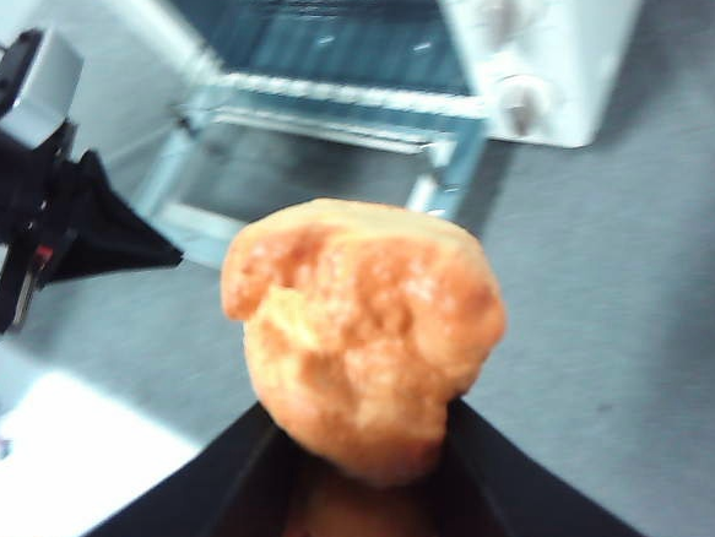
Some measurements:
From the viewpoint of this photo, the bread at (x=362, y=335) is 85 millimeters away.
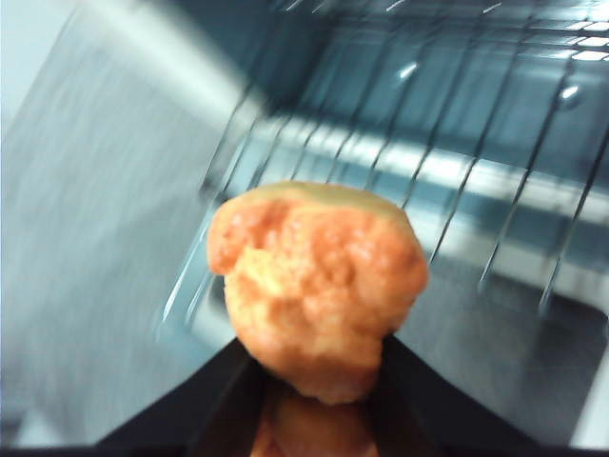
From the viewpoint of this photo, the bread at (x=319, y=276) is 85 millimeters away.
